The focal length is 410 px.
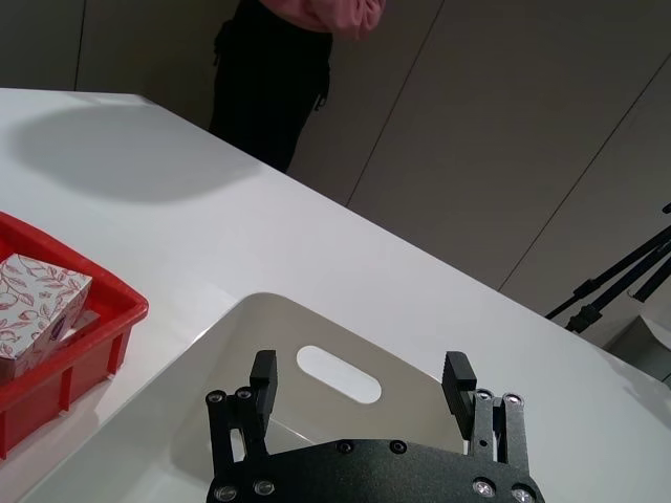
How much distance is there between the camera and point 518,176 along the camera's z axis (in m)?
1.77

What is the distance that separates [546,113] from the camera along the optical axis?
5.377ft

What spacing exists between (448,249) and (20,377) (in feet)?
6.30

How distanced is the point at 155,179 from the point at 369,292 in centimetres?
40.8

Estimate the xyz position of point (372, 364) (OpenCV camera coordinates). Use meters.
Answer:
(0.031, 0.098, 0.363)

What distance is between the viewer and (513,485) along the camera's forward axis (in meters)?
0.11

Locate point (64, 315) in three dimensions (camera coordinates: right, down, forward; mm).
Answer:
(-211, 49, 315)

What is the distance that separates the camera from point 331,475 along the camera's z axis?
10.8cm

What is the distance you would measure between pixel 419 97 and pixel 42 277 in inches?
66.73

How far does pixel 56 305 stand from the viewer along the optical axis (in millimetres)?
307

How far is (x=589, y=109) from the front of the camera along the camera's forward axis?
158.9cm

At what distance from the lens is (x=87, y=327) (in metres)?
0.35

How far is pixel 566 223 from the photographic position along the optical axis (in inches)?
70.97

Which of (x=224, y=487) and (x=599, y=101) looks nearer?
(x=224, y=487)

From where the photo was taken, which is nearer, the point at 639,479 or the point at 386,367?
the point at 386,367

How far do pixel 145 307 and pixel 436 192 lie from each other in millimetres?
1716

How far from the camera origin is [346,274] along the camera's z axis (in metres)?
0.69

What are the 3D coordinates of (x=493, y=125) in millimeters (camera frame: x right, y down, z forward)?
(653, -537, 1718)

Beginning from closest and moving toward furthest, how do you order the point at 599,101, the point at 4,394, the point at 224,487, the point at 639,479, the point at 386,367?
the point at 224,487, the point at 4,394, the point at 386,367, the point at 639,479, the point at 599,101

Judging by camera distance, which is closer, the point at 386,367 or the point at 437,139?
the point at 386,367

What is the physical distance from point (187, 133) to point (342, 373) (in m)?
0.67

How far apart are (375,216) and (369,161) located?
0.901 ft

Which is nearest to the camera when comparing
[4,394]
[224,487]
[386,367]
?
[224,487]
